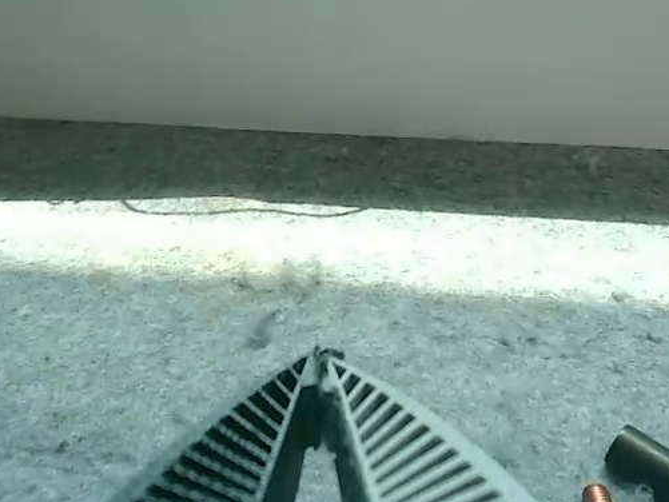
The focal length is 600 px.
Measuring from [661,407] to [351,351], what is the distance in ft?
0.455

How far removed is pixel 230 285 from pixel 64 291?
0.286ft

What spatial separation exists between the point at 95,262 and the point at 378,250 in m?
0.161

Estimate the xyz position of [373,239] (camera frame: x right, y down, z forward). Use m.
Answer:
(0.023, -0.007, 0.359)

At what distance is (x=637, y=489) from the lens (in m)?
0.223

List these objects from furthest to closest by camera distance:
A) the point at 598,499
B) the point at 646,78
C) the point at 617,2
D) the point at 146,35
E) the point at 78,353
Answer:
the point at 146,35
the point at 646,78
the point at 617,2
the point at 78,353
the point at 598,499

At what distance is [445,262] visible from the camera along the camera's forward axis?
34.0cm

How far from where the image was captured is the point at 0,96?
19.32 inches

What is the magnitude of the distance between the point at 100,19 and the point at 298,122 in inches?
6.14

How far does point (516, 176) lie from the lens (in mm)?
415

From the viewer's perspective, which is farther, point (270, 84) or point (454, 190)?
point (270, 84)

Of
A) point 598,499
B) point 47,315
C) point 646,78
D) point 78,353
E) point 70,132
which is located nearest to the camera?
point 598,499

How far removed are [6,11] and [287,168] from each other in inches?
9.25

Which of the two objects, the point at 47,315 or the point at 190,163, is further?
the point at 190,163

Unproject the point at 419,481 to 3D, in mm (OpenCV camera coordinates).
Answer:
(13, 35, 91)

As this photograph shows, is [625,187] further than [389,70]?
No

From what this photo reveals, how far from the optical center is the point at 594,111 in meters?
0.436

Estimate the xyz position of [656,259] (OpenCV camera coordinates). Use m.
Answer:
(0.184, 0.005, 0.339)

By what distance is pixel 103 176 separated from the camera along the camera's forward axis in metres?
0.422

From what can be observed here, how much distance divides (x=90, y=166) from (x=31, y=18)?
0.120 meters

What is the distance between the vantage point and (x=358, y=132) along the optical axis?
0.469 metres

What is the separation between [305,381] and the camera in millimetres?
123

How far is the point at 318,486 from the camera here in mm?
230
